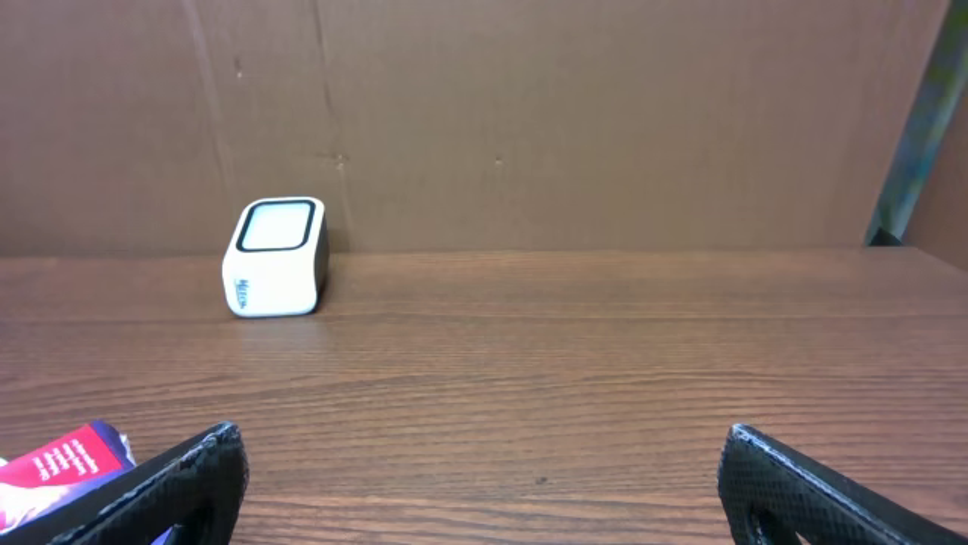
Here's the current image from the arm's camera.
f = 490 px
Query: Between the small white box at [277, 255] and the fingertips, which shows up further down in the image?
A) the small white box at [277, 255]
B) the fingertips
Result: B)
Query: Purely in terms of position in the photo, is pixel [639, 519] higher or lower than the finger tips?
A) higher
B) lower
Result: B)
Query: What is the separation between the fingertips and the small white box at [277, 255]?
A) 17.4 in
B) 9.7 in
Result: A)
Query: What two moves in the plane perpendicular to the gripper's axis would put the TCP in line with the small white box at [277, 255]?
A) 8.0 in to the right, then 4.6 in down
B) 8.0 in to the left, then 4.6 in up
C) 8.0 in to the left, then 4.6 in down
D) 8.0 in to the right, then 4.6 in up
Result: C)
